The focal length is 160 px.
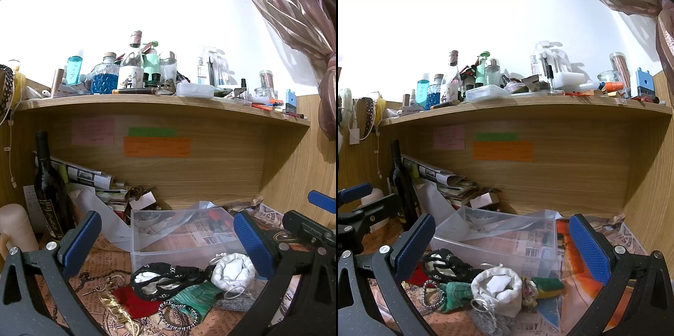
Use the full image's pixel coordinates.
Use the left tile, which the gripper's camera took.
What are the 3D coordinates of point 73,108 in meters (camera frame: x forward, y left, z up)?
(0.292, 0.211, 0.133)

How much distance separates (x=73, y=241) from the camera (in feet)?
0.228

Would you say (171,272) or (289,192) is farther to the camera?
(289,192)

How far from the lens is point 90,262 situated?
0.277 metres

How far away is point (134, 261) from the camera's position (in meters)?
0.236

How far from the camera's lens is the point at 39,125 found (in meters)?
0.334

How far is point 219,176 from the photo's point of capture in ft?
1.783

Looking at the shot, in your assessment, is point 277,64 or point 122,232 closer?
point 122,232

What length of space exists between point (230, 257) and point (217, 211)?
210 mm

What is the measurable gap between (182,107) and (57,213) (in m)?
0.328

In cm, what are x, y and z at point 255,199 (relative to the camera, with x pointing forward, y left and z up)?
(57.5, -36.1, -13.1)

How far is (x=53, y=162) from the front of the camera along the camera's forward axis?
31.6cm

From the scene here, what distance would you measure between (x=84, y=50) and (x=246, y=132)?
0.656 metres

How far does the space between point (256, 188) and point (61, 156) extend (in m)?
0.742

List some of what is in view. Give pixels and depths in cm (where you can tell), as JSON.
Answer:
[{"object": "beaded bracelet", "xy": [178, 317]}, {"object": "red cloth", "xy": [134, 297], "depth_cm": 19.8}, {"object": "green cloth", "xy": [193, 295], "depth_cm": 19.8}, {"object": "dark wine bottle", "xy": [48, 196], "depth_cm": 24.2}, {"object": "white drawstring pouch", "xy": [233, 271], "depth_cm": 21.1}, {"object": "crowded shelf", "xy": [162, 105]}]

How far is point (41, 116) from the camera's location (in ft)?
1.103

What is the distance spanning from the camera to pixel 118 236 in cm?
37.6

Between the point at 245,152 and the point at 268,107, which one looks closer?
the point at 268,107
